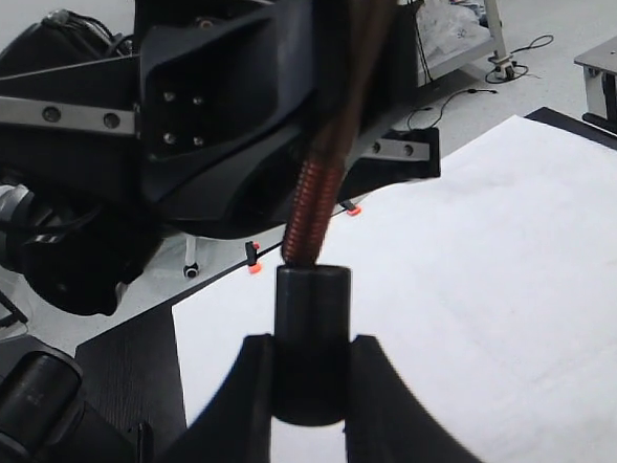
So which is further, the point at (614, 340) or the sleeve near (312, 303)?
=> the point at (614, 340)
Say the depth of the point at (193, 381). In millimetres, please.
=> ~619 mm
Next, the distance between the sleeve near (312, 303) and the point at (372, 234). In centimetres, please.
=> ~59.1 cm
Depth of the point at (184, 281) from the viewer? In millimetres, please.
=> ~2253 mm
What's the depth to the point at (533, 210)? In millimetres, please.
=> ~602 mm
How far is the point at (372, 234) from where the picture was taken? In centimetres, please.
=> ~69.6 cm
